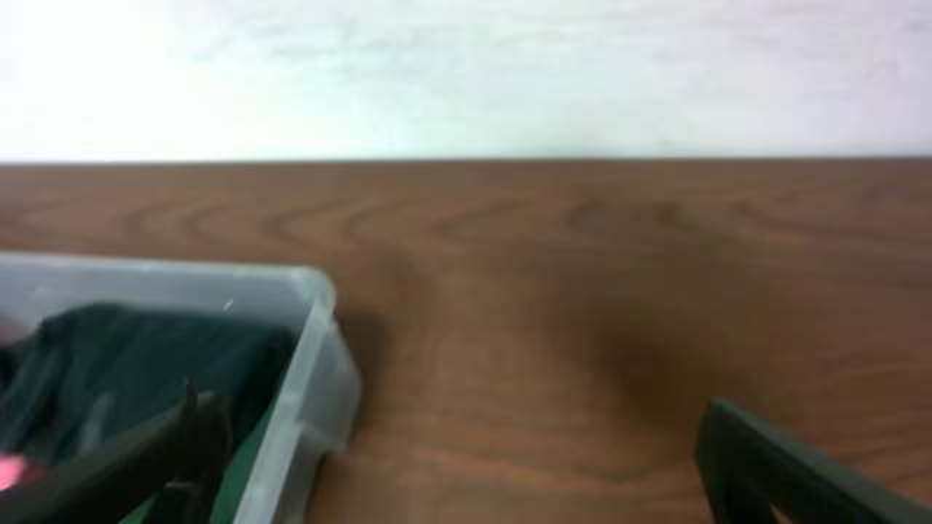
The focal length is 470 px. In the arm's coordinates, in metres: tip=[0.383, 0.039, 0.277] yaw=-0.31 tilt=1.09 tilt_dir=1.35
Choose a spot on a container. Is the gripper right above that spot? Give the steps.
Container: pixel (273, 293)
Going straight down, the gripper lands: below the picture
Offset right in the picture ≈ -0.168 m
Offset up in the picture ≈ 0.157 m
Picture right, in the arm's axes = (cos(yaw), sin(yaw)) = (cos(-0.31), sin(-0.31)) = (0.952, -0.305)
Picture up, in the arm's axes = (-sin(yaw), cos(yaw)) = (0.305, 0.952)
Move = offset right × picture right + offset up × picture up = -0.168 × (0.952, -0.305) + 0.157 × (0.305, 0.952) = (-0.112, 0.201) m
Target = tip + move = (0.383, 0.039) + (-0.112, 0.201) = (0.271, 0.240) m
Length of the move = √((-0.112)² + 0.201²) = 0.230 m
Lined up (within 0.02 m)? 0.230 ≥ 0.02, so no
